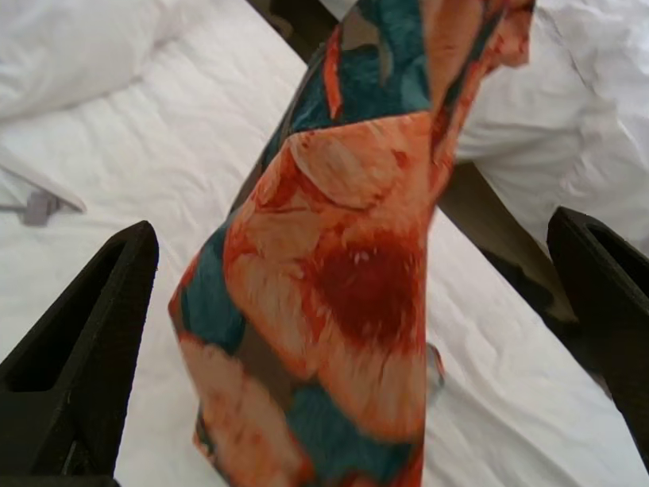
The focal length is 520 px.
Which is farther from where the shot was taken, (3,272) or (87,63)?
(87,63)

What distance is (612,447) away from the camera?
66.1 cm

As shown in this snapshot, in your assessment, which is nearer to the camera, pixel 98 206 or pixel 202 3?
pixel 98 206

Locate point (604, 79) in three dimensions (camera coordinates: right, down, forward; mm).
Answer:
(562, -332, 1061)

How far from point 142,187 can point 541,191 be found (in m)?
0.887

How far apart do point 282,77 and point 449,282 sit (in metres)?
0.511

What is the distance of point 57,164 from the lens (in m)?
0.760

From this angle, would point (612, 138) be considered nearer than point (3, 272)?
No

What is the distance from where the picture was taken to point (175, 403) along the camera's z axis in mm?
589

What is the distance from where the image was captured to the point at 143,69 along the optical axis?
3.035ft

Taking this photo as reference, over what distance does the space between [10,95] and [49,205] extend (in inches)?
7.40

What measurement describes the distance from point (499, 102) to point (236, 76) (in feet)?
1.941

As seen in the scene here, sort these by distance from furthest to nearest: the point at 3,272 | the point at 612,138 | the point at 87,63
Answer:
the point at 612,138 → the point at 87,63 → the point at 3,272

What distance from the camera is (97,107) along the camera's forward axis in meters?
0.846

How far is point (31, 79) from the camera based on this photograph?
76.2 centimetres

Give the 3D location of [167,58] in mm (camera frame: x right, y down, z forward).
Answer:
(-295, -345, 956)

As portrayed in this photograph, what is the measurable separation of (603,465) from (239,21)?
100.9cm

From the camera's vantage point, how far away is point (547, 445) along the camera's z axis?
0.637 m

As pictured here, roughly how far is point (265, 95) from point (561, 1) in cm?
71.3

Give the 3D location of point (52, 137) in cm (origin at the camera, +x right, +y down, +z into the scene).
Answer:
(-42.4, -16.5, 78.8)

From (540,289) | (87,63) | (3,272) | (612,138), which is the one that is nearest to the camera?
(3,272)

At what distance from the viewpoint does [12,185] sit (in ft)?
2.368

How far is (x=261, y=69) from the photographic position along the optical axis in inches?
39.01
